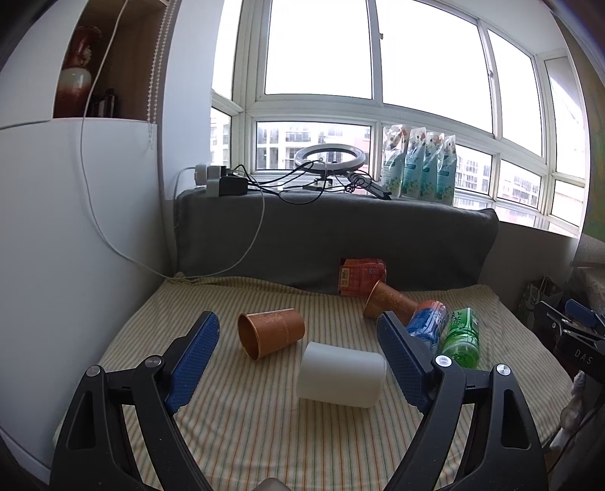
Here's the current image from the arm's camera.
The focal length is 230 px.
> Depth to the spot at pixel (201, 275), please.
53.8cm.
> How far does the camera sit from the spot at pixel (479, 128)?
101.6cm.
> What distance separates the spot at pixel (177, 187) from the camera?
51.7cm.
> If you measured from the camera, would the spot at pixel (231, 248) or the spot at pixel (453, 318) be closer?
The spot at pixel (453, 318).
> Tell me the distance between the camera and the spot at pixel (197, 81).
53.7cm.
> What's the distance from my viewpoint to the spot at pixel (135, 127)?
35.9cm.
